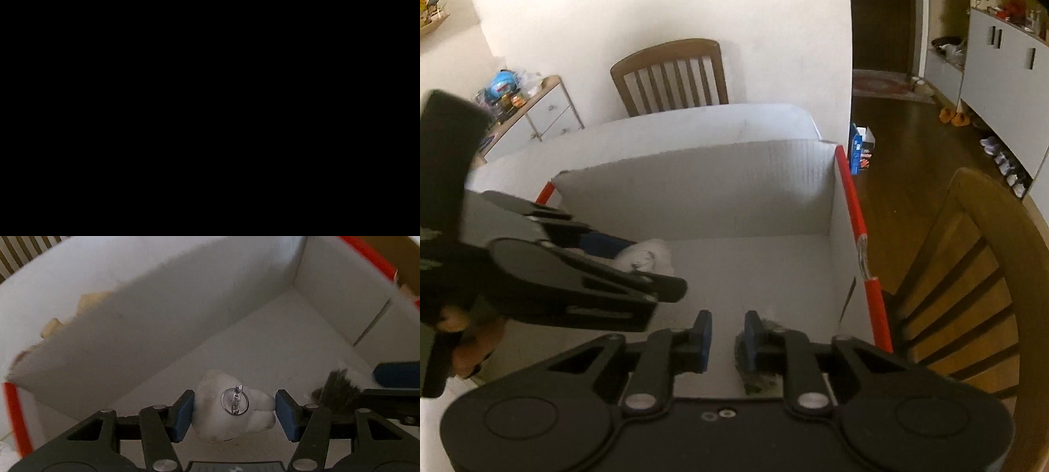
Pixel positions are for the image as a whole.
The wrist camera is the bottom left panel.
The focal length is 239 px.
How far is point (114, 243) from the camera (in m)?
0.314
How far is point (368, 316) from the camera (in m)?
0.201
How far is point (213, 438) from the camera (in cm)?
13.4
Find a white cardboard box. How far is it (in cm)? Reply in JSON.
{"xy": [330, 292], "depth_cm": 22.9}
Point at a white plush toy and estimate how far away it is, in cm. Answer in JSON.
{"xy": [225, 413], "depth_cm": 13.2}
